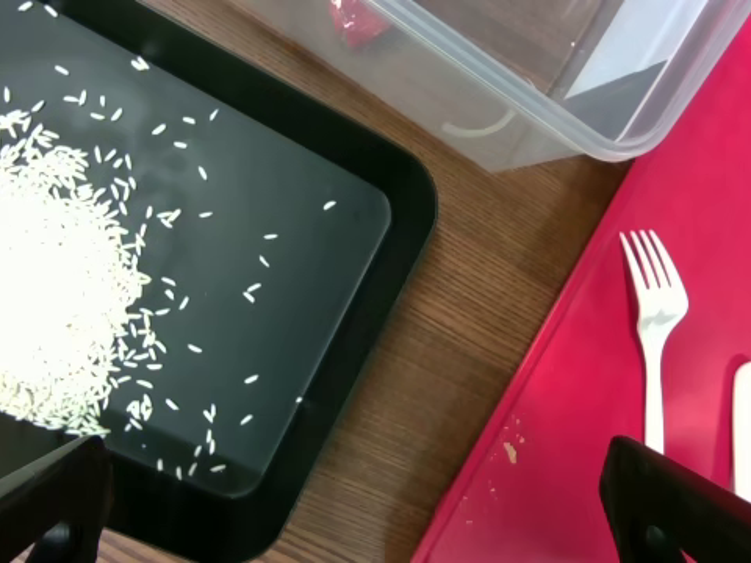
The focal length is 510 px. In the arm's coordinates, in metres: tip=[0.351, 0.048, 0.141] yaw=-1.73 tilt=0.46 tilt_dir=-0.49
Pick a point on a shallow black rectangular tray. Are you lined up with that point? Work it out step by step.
Shallow black rectangular tray: pixel (215, 523)
Going straight down, the gripper lands at: (307, 346)
Gap right in the image ≈ -0.041 m
Gap up in the image ≈ -0.077 m
Image right, in the arm's axes = (cos(yaw), sin(yaw)) = (cos(-1.73), sin(-1.73)) = (-0.159, -0.987)
Image up, in the arm's axes = (-sin(yaw), cos(yaw)) = (0.987, -0.159)
Move = gap right × image right + gap up × image up = -0.041 × (-0.159, -0.987) + (-0.077) × (0.987, -0.159) = (-0.069, 0.053) m
Target = tip + move = (0.351, 0.048) + (-0.069, 0.053) = (0.282, 0.101) m
Length of the move = √((-0.069)² + 0.053²) = 0.087 m
Lined up (within 0.02 m)? 0.087 ≥ 0.02, so no
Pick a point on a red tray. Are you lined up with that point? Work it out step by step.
Red tray: pixel (743, 190)
Going straight down, the gripper lands at: (307, 346)
Gap right in the image ≈ 0.241 m
Gap up in the image ≈ 0.084 m
Image right, in the arm's axes = (cos(yaw), sin(yaw)) = (cos(-1.73), sin(-1.73)) = (-0.159, -0.987)
Image up, in the arm's axes = (-sin(yaw), cos(yaw)) = (0.987, -0.159)
Move = gap right × image right + gap up × image up = 0.241 × (-0.159, -0.987) + 0.084 × (0.987, -0.159) = (0.045, -0.251) m
Target = tip + move = (0.351, 0.048) + (0.045, -0.251) = (0.396, -0.203) m
Length of the move = √(0.045² + (-0.251)²) = 0.255 m
Lined up (within 0.02 m)? 0.255 ≥ 0.02, so no
